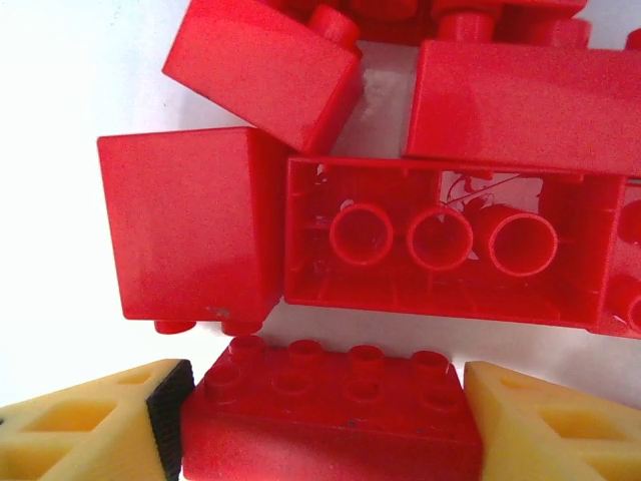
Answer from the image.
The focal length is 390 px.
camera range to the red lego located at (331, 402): 8.6 centimetres
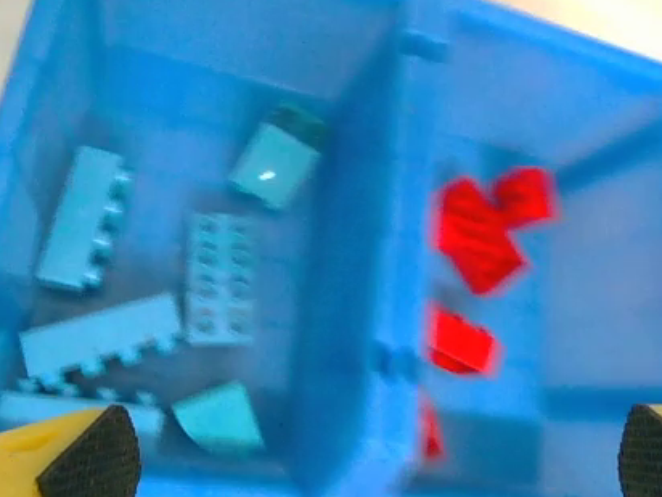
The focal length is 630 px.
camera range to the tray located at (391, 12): 28.2 centimetres
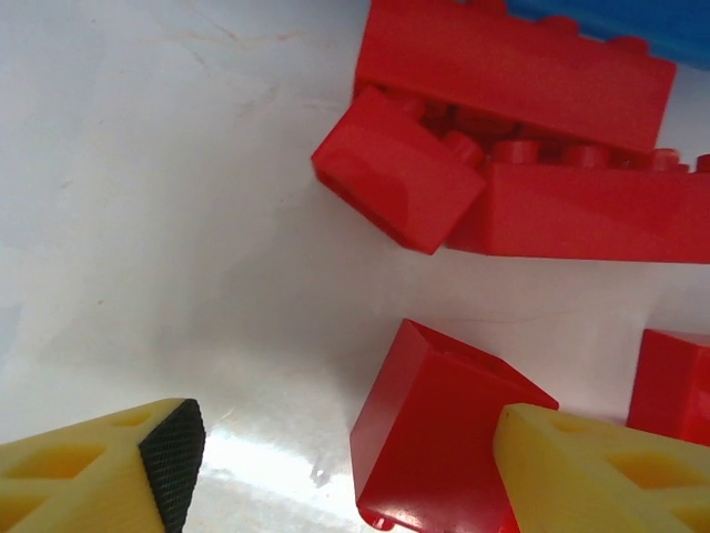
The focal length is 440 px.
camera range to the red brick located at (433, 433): 8.9 centimetres
